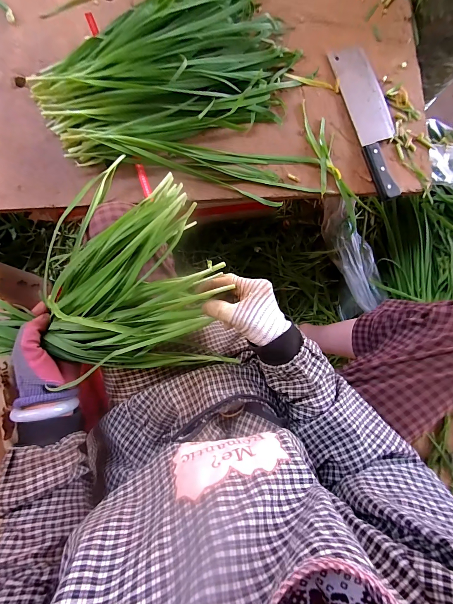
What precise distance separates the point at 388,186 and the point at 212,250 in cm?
40.5

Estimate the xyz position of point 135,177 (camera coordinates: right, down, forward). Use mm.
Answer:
(-145, -199, 431)

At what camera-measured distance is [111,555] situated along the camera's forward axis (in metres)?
0.201

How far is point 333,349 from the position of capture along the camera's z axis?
58.7 centimetres

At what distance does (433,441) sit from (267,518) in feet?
2.981

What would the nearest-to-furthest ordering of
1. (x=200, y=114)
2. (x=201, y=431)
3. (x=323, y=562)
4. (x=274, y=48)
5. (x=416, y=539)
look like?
(x=323, y=562) < (x=416, y=539) < (x=201, y=431) < (x=200, y=114) < (x=274, y=48)

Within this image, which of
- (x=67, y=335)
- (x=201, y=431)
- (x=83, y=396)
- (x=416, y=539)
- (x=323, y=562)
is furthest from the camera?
(x=83, y=396)

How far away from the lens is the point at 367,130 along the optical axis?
0.466m

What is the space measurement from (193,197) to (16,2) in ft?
1.374

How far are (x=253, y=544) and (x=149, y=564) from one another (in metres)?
0.072

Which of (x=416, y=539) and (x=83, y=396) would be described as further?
(x=83, y=396)

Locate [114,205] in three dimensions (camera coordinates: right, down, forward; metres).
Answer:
(-0.156, -0.134, 0.378)

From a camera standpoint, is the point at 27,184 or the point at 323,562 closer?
the point at 323,562

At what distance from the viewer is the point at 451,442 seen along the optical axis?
0.858 meters

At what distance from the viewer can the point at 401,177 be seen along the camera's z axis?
47.8 cm

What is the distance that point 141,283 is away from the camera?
13.79 inches

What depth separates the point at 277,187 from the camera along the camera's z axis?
0.445 m

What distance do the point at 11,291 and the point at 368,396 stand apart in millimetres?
687

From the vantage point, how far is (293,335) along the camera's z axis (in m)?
0.336

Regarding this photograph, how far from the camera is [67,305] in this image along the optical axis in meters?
0.338

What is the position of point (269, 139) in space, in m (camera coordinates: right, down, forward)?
(0.072, -0.271, 0.451)

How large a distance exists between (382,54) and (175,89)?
0.399 metres
